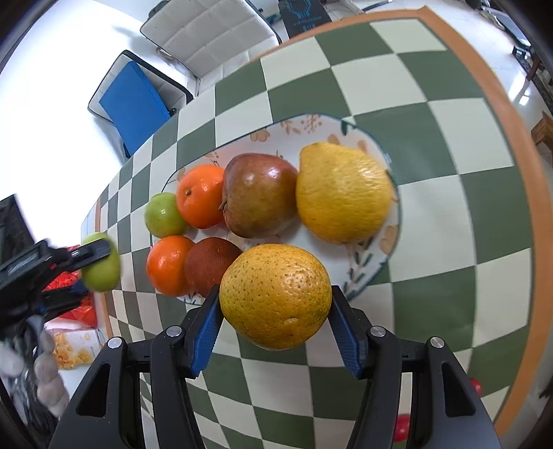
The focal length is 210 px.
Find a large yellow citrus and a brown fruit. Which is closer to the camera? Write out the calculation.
Large yellow citrus: pixel (275, 292), depth ≈ 8.5 cm
Brown fruit: pixel (210, 258), depth ≈ 16.2 cm
Compare the depths: 8.5 < 16.2
Closer: large yellow citrus
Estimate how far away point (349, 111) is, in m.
0.168
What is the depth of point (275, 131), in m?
0.175
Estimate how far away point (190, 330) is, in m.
0.073
